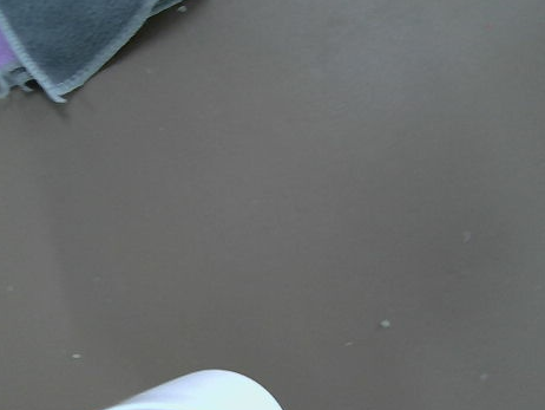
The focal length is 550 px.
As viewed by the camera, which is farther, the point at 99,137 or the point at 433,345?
the point at 99,137

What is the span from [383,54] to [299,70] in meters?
0.041

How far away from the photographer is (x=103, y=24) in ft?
0.923

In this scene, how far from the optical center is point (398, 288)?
251 mm

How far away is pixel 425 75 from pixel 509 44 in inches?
1.58

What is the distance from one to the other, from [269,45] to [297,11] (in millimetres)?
22

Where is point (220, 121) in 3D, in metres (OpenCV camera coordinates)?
(-0.026, -0.042, 0.274)

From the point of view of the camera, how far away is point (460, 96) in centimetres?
25.9

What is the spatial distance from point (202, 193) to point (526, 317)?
0.159 meters

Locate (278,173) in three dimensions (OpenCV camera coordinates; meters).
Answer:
(0.003, -0.016, 0.266)

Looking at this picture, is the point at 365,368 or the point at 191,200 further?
the point at 191,200

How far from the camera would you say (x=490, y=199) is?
25.0cm

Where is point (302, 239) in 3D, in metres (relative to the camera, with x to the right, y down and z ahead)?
(0.014, 0.016, 0.260)

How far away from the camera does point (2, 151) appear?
29.0 cm

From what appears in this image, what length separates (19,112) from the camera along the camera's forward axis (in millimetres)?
292

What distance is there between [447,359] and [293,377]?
0.069 meters

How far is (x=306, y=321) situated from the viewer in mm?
255

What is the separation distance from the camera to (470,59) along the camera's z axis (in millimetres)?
261

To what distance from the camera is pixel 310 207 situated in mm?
262

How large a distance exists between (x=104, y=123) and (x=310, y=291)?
13.7 centimetres
